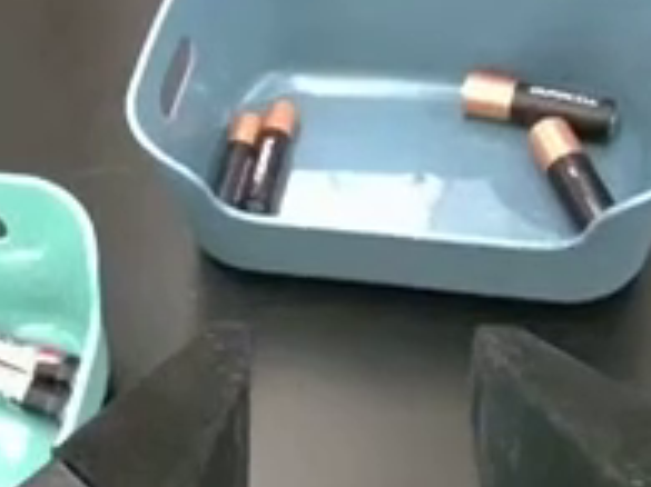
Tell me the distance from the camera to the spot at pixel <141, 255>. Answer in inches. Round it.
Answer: About 14 inches.
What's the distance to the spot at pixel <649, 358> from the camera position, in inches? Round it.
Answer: About 12 inches.
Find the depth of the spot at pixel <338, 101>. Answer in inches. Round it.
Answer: About 15 inches.
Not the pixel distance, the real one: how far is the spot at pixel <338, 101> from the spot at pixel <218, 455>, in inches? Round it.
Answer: About 12 inches.
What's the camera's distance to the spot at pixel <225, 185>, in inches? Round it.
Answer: About 13 inches.
